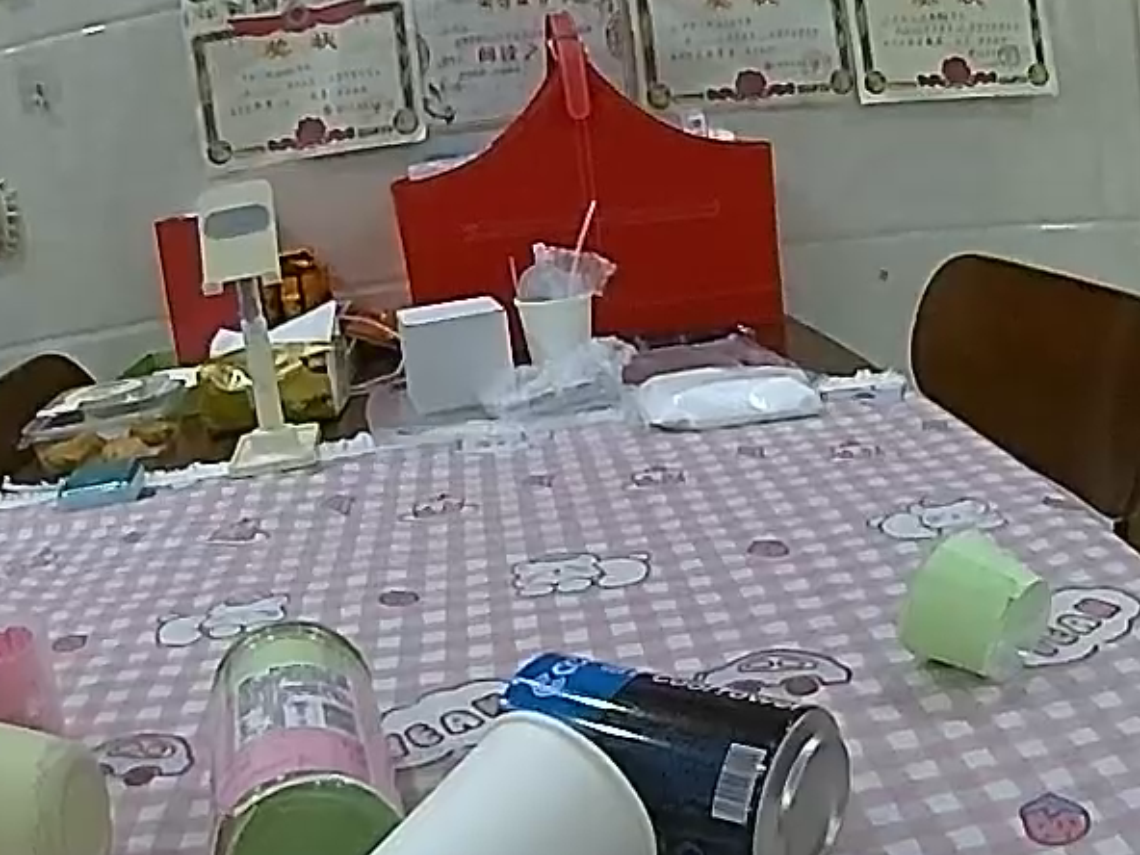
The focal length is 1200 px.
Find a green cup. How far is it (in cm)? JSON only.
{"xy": [971, 609], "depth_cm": 48.3}
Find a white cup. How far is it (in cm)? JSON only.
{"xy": [534, 827], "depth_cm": 35.0}
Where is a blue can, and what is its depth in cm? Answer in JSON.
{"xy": [748, 784], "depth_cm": 35.8}
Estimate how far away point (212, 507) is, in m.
0.88
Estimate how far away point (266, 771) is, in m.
0.37
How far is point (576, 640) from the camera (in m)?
0.59
